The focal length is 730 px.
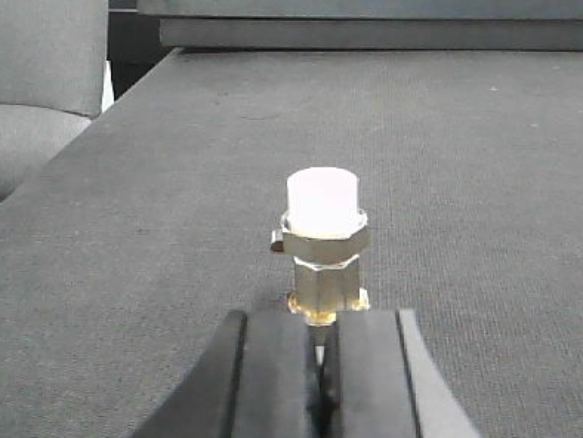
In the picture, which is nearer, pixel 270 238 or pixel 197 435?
pixel 197 435

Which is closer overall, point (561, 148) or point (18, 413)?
point (18, 413)

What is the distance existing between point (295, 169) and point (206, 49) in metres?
0.46

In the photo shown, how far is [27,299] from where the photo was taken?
0.42 meters

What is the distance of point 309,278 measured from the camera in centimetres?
33.2

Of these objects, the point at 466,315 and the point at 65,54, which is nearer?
the point at 466,315

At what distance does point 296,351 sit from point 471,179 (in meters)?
0.47

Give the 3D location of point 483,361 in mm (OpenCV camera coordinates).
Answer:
(91, 67, 353)

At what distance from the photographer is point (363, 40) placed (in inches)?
36.80

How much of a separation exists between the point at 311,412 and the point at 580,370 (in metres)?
0.30

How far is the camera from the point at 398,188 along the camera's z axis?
534 millimetres

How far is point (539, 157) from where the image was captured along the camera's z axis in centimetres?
58.5

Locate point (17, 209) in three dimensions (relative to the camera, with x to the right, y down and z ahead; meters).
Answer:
(-0.196, -0.007, 0.530)

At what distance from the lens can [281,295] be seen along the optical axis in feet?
1.35

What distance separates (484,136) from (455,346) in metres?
0.31

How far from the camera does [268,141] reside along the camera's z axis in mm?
628

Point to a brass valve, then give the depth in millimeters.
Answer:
[324,250], 323 millimeters

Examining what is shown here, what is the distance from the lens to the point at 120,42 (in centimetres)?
143.0
